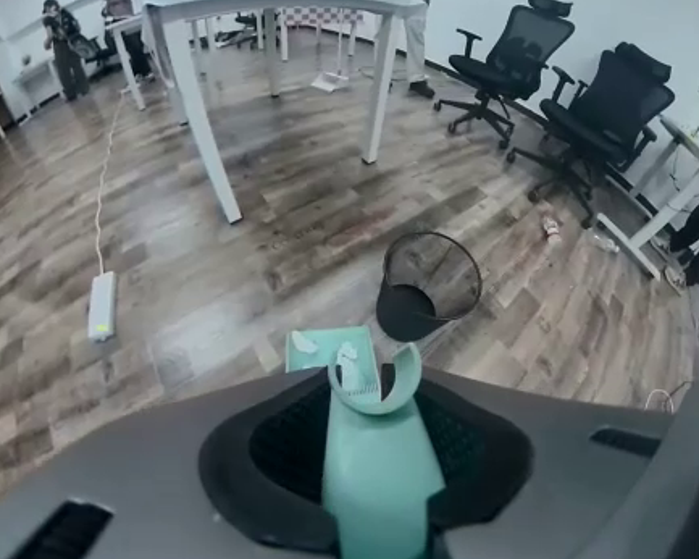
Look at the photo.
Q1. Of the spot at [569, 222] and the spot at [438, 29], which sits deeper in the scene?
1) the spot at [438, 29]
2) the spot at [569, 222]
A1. 1

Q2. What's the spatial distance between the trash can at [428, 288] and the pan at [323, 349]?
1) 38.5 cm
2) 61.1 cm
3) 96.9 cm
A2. 1

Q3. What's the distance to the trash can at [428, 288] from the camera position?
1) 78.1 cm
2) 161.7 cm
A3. 1

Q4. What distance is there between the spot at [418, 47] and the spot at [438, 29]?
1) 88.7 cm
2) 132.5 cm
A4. 2

